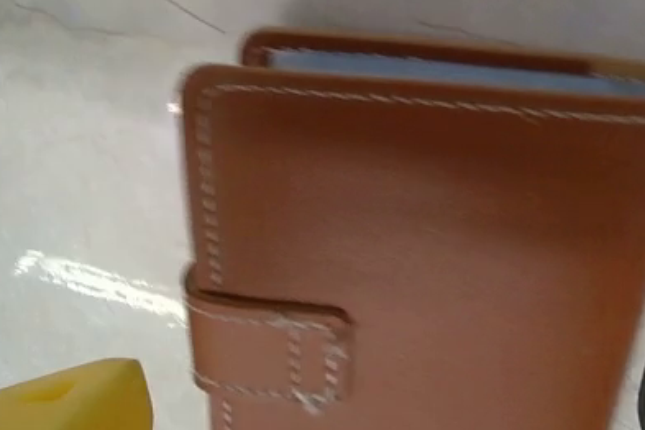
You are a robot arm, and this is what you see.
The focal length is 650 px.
I want to know the distance between the gripper fingertips and the brown cover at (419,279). Use meters. A rough figure will do. Answer in a sentence.
The gap from the gripper tips to the brown cover is around 0.02 m.
